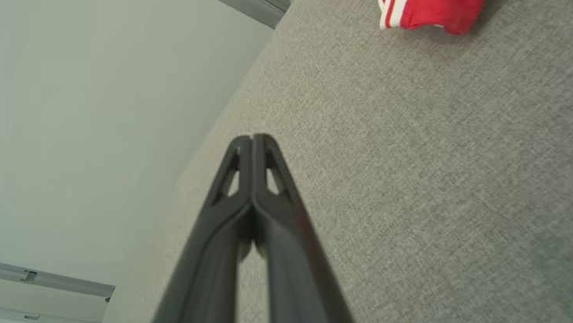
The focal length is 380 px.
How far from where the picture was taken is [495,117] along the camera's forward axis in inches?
6.17

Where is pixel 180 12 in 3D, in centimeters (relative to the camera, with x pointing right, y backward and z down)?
(-17.6, -60.9, -24.9)

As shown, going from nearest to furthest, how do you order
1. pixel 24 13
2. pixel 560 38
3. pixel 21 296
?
pixel 560 38 → pixel 24 13 → pixel 21 296

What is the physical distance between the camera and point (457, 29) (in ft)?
0.569

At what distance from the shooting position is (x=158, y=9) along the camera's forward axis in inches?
23.41

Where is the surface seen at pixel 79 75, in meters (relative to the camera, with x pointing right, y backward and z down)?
(-0.358, -0.620, -0.147)

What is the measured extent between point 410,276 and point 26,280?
1001mm

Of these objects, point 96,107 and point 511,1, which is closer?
point 511,1

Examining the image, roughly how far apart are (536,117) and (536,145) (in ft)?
0.034

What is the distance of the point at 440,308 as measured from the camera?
0.159 meters

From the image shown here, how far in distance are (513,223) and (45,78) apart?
69.2cm

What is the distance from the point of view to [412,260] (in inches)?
6.76

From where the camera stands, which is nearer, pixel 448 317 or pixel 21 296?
pixel 448 317

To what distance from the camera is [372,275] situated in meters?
0.187

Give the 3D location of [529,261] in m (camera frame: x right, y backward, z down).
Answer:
(0.079, -0.139, 0.032)

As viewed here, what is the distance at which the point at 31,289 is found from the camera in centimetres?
89.5

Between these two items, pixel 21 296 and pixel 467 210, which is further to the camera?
pixel 21 296

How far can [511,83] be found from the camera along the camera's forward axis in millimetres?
154

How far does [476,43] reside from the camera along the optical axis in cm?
17.1

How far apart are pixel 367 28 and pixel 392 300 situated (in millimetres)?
159

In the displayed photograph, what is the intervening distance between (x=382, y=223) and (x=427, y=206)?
0.083 feet

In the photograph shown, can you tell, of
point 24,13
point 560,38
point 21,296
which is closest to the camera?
point 560,38

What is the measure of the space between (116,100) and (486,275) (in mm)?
659
